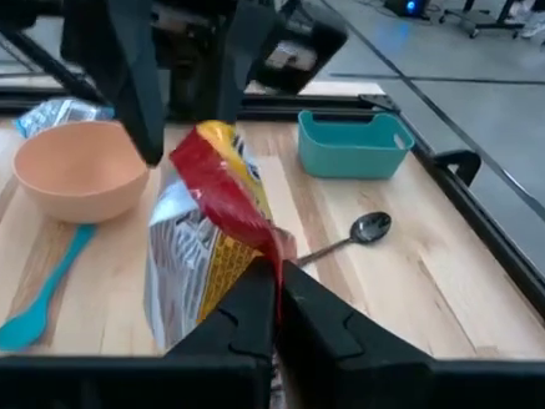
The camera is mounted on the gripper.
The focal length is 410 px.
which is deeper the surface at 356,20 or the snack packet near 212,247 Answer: The surface at 356,20 is more distant.
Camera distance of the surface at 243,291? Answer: I'd estimate 8.1 centimetres.
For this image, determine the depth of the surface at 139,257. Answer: Somewhere near 42.8 centimetres.
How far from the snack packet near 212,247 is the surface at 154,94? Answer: 7.6 centimetres or so.
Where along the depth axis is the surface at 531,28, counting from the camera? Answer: That's 468.8 centimetres.
